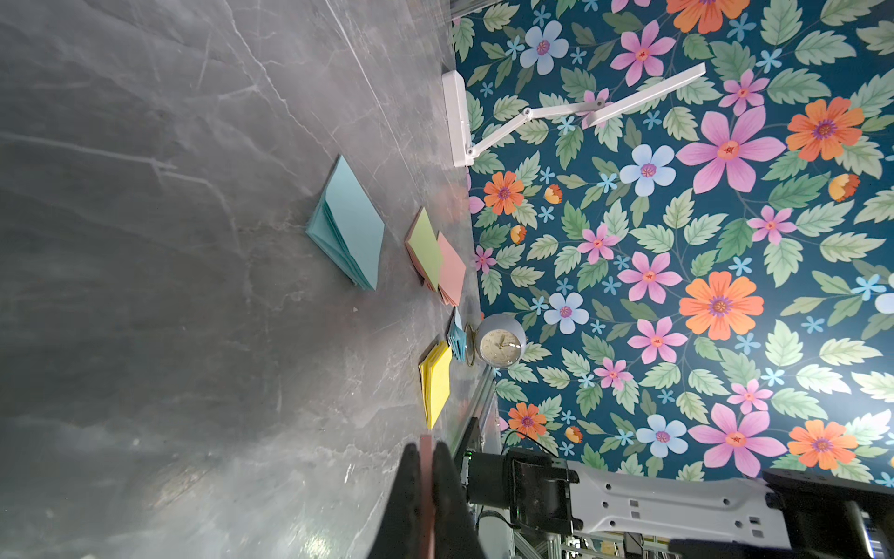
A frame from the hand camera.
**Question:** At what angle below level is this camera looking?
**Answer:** ~18 degrees

